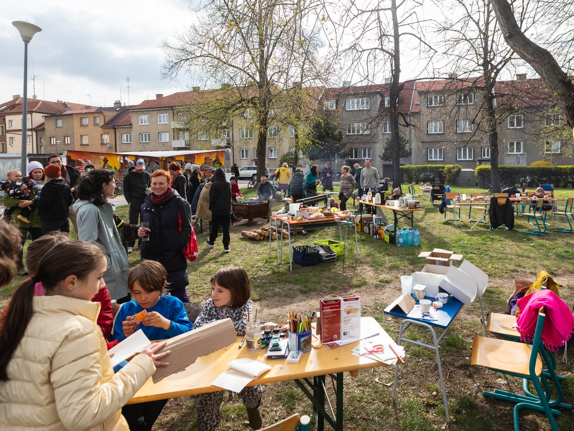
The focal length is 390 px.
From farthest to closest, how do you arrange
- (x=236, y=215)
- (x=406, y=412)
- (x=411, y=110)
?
(x=411, y=110), (x=236, y=215), (x=406, y=412)

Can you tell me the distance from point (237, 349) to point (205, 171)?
29.3 ft

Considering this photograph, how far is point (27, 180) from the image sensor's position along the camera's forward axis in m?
6.63

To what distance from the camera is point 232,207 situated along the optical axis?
442 inches

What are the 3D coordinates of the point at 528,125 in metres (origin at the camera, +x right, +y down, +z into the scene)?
(18.43, -6.87, 30.28)

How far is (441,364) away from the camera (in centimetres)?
370

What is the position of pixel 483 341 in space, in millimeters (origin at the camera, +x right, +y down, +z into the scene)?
(1635, 1052, 3291)

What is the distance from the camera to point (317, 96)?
53.3 feet

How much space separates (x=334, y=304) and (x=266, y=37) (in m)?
2.45

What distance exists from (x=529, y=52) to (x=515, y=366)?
2.93 m

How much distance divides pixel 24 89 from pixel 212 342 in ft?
30.5

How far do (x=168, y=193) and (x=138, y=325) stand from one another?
5.94ft

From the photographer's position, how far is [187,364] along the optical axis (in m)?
2.16

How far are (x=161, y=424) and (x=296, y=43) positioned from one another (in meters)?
3.45

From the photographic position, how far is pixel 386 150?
3379 centimetres

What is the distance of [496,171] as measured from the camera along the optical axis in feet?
54.6

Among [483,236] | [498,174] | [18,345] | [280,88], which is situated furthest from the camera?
[498,174]

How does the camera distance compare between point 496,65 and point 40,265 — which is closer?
point 40,265

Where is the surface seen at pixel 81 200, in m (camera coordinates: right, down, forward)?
(-1.90, -0.14, 3.51)

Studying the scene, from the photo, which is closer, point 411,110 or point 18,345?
point 18,345

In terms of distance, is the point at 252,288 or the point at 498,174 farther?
the point at 498,174

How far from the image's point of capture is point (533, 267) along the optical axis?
7039 millimetres

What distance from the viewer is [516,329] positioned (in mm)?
3546
